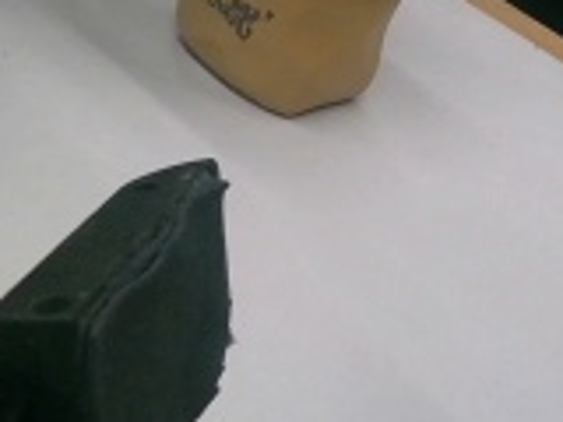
Of pixel (54, 174) and pixel (367, 416), the one sitting further away is pixel (54, 174).
Of pixel (511, 170) and pixel (314, 297), the one sitting further away is pixel (511, 170).
Of pixel (469, 413) and pixel (325, 26), the one sitting further away is pixel (325, 26).
The distance from pixel (367, 416) to pixel (469, 413) is 3.0 centimetres.
